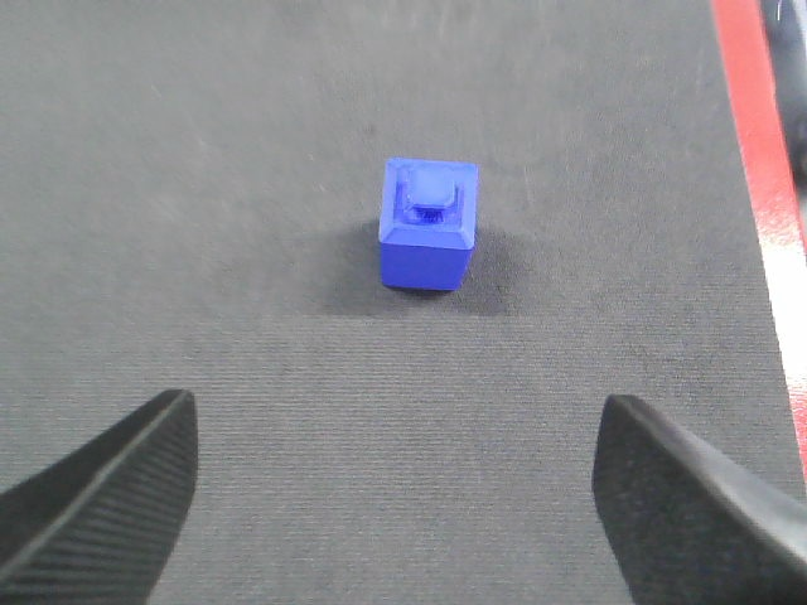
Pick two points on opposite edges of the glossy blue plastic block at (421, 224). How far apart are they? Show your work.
True size ≈ 4.5 cm
Edge pixels: (380, 221), (474, 228)
Size in the image = √((474 - 380)² + (228 - 221)²) = 94 px
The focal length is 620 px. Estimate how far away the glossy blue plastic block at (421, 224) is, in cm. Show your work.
Depth = focal length · true size / size in the image = 620 · 4.5 / 94 = 29.7 cm
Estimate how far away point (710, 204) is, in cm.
38.1
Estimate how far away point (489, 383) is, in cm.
34.5
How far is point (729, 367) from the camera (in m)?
0.351
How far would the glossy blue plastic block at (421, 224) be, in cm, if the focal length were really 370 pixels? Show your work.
Depth = focal length · true size / size in the image = 370 · 4.5 / 94 = 17.7 cm
